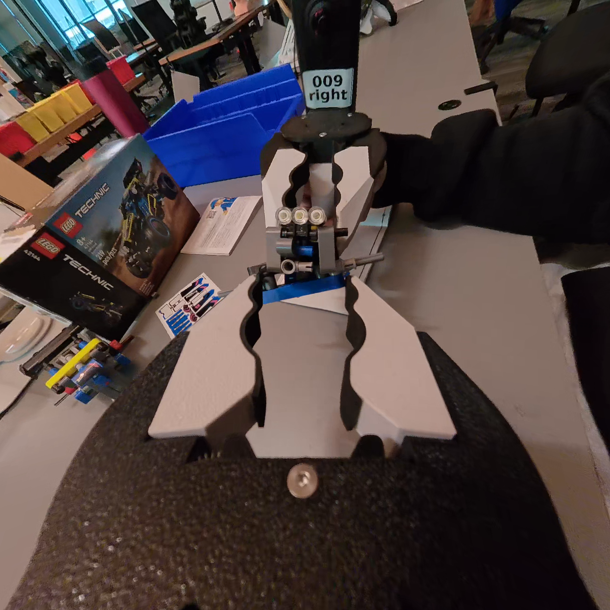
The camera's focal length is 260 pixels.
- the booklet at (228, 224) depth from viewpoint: 41.7 centimeters.
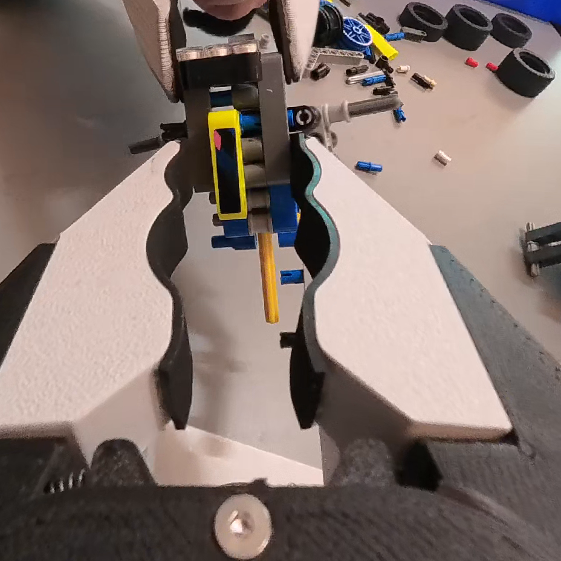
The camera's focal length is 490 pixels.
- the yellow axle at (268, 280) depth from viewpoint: 16.1 centimeters.
